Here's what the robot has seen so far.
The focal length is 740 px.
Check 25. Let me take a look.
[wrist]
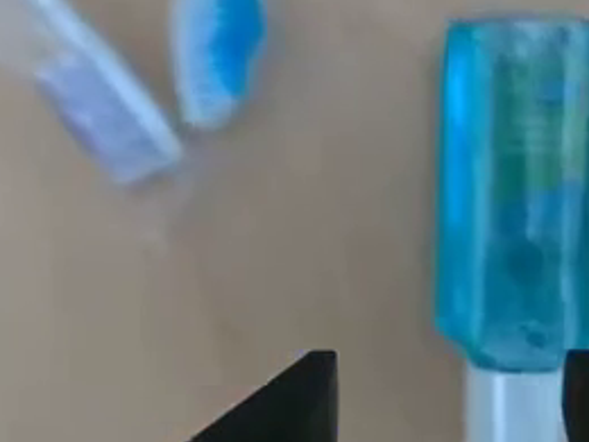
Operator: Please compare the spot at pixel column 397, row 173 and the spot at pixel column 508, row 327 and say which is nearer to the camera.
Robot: The spot at pixel column 508, row 327
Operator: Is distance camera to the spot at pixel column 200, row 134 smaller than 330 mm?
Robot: Yes
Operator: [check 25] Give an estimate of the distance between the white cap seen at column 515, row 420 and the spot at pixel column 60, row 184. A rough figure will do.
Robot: 108 mm
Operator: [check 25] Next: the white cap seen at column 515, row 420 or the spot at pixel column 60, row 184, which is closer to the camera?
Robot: The white cap seen at column 515, row 420
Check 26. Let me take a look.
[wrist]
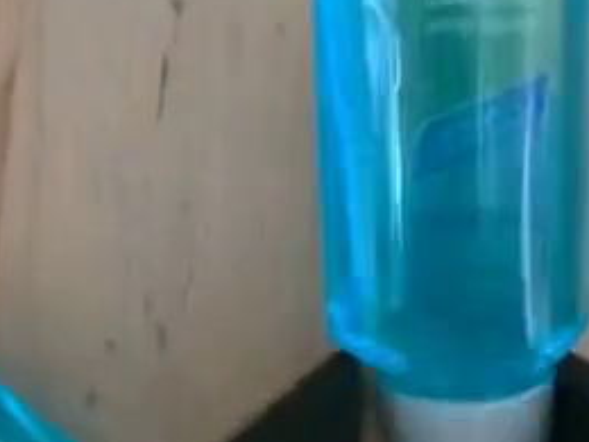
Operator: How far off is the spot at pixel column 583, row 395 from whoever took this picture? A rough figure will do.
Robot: 84 mm
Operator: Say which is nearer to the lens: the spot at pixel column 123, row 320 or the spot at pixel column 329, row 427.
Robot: The spot at pixel column 329, row 427
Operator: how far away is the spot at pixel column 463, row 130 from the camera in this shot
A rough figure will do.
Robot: 84 mm
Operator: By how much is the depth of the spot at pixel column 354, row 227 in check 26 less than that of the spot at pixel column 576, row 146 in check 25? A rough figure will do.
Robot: 47 mm
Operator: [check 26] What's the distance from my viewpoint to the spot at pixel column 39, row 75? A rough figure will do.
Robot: 116 mm
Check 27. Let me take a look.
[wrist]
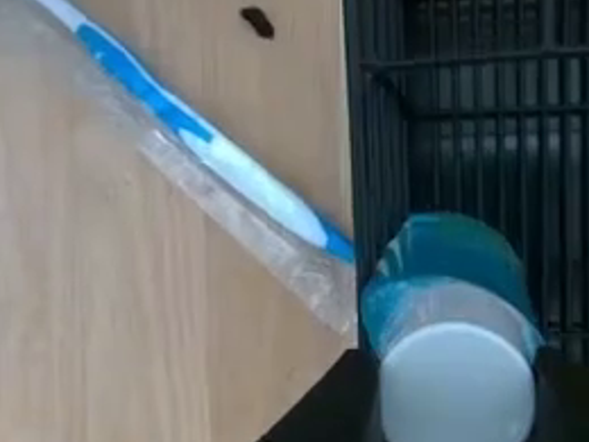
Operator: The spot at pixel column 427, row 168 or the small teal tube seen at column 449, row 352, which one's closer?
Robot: The small teal tube seen at column 449, row 352
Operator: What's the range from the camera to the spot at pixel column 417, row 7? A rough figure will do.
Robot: 224 mm
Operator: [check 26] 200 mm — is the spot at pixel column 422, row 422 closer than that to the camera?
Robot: Yes
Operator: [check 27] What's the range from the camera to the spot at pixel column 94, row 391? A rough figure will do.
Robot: 267 mm
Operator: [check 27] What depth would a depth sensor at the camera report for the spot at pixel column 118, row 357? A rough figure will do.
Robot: 265 mm
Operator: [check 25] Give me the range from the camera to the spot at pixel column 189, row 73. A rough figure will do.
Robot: 153 mm
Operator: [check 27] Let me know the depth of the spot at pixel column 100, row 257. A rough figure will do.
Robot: 264 mm
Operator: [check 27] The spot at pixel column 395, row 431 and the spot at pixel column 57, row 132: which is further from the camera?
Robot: The spot at pixel column 57, row 132
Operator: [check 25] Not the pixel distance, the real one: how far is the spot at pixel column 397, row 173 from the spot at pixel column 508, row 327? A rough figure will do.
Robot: 42 mm
